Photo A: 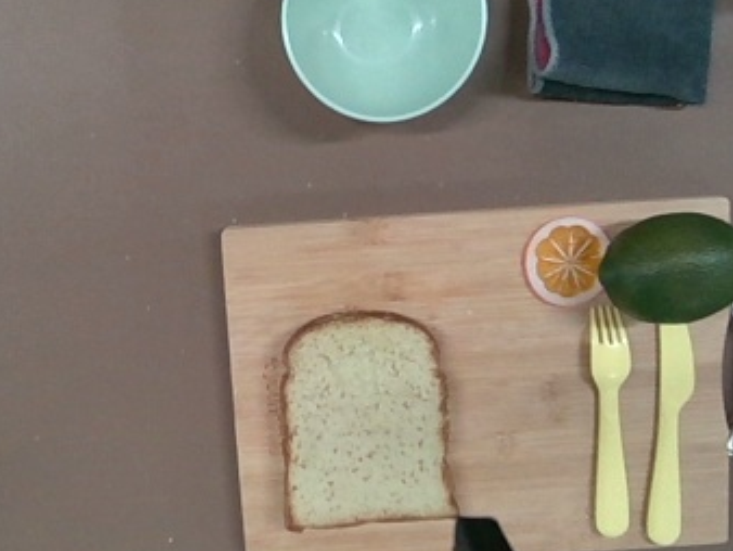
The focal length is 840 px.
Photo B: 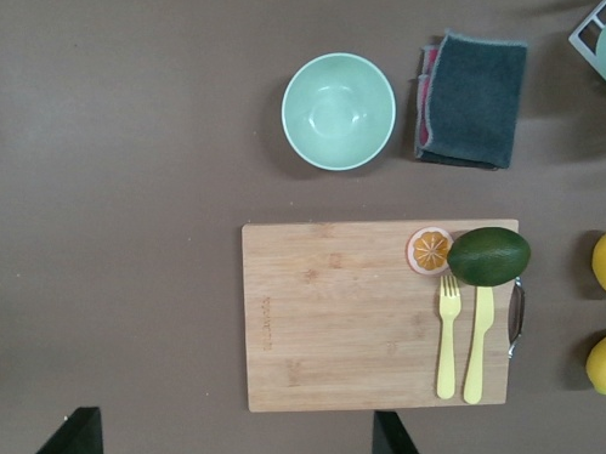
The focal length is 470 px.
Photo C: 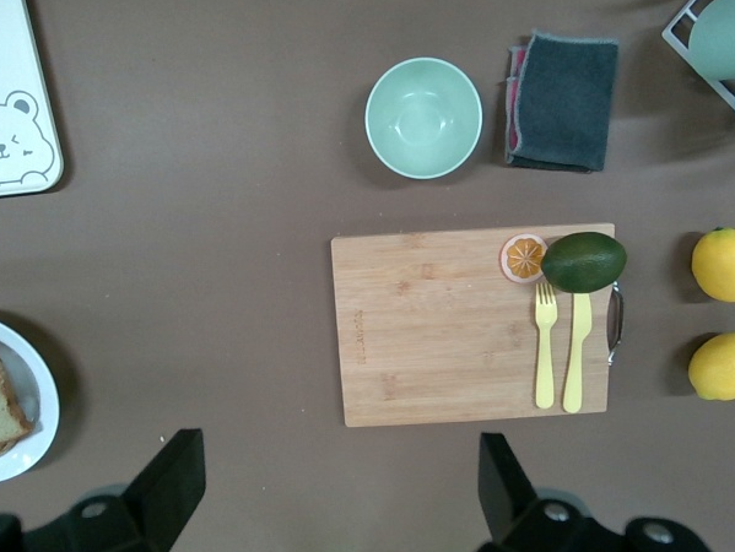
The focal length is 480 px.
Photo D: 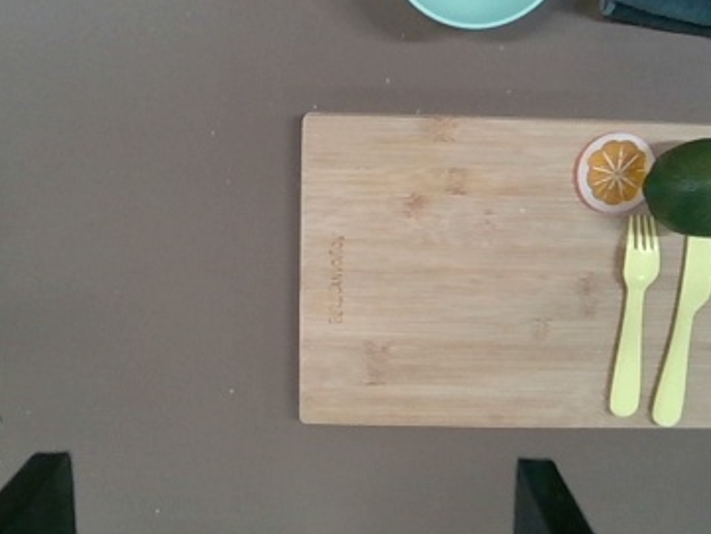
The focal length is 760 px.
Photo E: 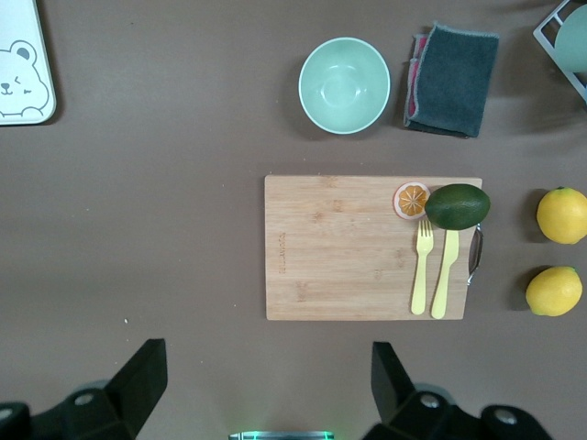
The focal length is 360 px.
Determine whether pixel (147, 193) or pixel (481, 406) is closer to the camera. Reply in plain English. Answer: Pixel (147, 193) is closest.
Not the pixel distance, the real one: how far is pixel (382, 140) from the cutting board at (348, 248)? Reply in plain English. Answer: Just about 172 mm.
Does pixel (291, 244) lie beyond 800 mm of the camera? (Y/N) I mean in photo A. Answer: N
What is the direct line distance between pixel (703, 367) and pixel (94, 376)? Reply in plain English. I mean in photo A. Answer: They're about 406 mm apart.
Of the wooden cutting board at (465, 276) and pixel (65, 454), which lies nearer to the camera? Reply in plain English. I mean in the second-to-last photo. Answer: Pixel (65, 454) is in front.
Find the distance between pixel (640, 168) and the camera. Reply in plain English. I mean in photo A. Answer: Maybe 568 mm.
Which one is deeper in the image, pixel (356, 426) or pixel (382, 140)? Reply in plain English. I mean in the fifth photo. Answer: Pixel (356, 426) sits farther back.
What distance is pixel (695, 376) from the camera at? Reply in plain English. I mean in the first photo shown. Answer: The depth is 580 mm.
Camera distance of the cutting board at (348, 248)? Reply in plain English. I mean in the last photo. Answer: Approximately 556 mm.
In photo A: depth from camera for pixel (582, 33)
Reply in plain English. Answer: Its depth is about 519 mm.
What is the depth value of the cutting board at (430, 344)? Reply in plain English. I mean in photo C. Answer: The cutting board at (430, 344) sits about 571 mm away.
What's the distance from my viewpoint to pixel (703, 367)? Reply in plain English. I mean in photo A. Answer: Around 582 mm.
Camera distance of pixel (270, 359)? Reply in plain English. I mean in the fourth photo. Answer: It's about 596 mm away.
